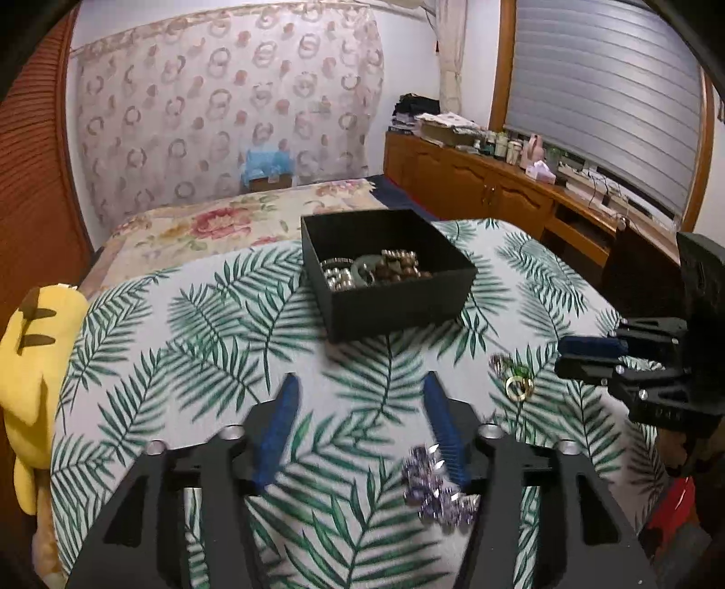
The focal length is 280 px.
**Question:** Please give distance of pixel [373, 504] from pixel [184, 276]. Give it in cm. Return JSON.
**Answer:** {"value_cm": 29.2}

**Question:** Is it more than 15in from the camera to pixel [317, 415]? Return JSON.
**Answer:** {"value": false}

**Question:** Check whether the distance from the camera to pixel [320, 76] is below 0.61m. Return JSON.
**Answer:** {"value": false}

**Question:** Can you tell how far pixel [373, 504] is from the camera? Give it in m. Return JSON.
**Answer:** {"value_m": 0.133}

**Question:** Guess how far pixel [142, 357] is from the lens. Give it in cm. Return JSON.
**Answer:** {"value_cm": 18.8}

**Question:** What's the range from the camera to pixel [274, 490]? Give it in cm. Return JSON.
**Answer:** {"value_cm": 13.4}

